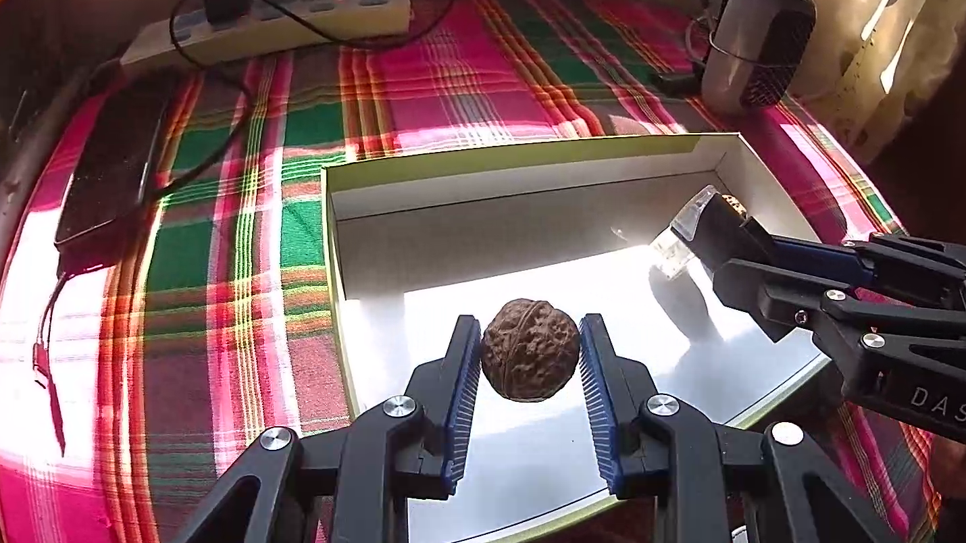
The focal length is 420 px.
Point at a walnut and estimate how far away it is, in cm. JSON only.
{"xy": [531, 348], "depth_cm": 10.6}
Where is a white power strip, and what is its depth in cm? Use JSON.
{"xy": [271, 23], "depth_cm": 24.5}
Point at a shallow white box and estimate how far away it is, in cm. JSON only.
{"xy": [528, 168], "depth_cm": 20.1}
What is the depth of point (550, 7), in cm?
40.0
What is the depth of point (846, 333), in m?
0.092
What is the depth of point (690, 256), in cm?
19.0
